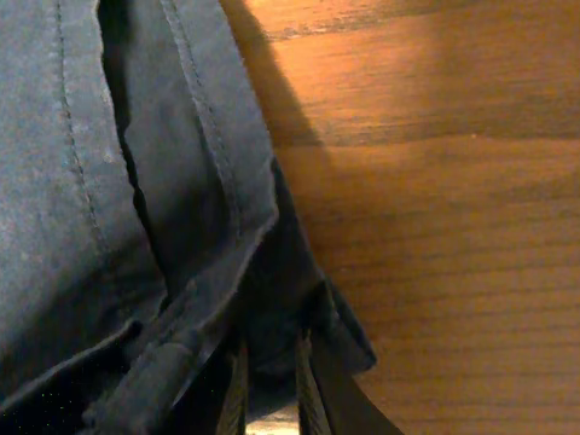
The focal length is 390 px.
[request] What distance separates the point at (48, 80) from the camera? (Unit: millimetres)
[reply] 108
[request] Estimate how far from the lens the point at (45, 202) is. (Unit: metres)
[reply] 0.109
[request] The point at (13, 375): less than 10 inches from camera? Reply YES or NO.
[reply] YES
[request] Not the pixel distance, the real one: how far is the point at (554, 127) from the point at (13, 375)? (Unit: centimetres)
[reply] 15.7
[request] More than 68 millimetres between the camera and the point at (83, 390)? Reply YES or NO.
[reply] YES
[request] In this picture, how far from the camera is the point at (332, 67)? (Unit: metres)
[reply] 0.096
